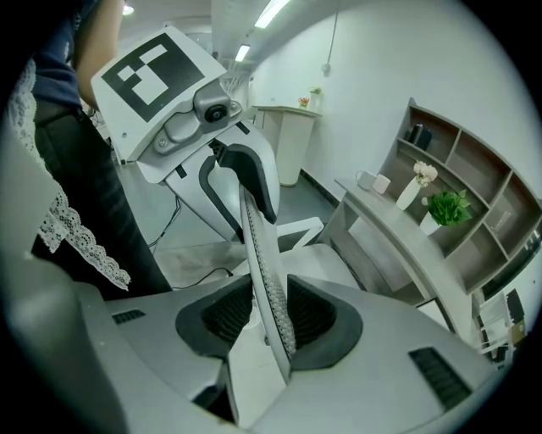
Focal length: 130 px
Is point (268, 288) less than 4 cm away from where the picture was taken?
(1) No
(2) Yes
1
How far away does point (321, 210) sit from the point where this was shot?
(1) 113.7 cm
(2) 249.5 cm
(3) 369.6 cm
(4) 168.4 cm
1
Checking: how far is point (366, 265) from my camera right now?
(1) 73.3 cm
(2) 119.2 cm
1
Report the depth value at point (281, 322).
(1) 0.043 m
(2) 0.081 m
2
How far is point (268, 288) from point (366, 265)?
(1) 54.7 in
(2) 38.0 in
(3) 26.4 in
2
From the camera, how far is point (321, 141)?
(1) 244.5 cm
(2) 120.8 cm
2
